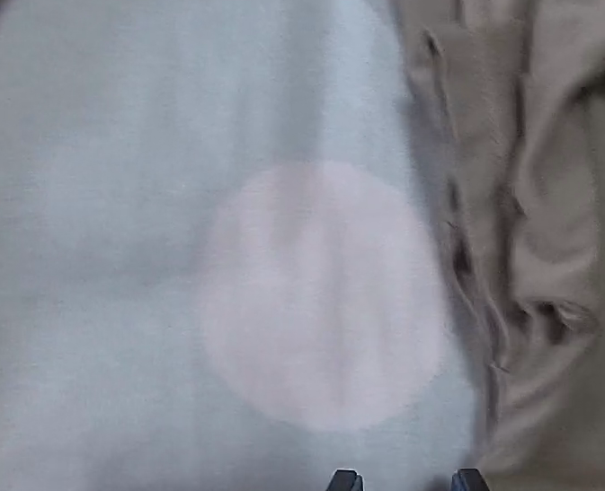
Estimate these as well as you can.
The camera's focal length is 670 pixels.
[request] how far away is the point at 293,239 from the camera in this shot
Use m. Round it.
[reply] 0.17 m from the camera.
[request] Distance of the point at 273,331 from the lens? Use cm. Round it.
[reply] 17 cm from the camera.
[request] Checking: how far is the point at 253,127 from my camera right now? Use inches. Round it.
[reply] 7 in or so.
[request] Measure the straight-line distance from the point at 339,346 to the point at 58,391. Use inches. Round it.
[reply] Just about 3 in.
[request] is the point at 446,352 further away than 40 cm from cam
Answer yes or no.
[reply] no
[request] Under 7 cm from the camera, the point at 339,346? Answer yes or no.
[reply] no
